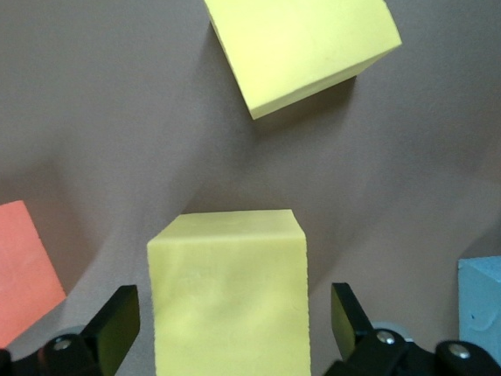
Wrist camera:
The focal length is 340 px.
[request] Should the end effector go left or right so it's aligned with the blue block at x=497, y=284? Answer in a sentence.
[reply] Measured against the claw, the blue block at x=497, y=284 lies right.
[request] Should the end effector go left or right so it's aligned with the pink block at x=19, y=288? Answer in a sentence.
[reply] Measured against the claw, the pink block at x=19, y=288 lies left.
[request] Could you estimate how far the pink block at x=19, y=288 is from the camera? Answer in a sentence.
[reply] The picture puts the pink block at x=19, y=288 at a depth of 0.164 metres.
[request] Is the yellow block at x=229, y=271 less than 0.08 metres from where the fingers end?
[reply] Yes
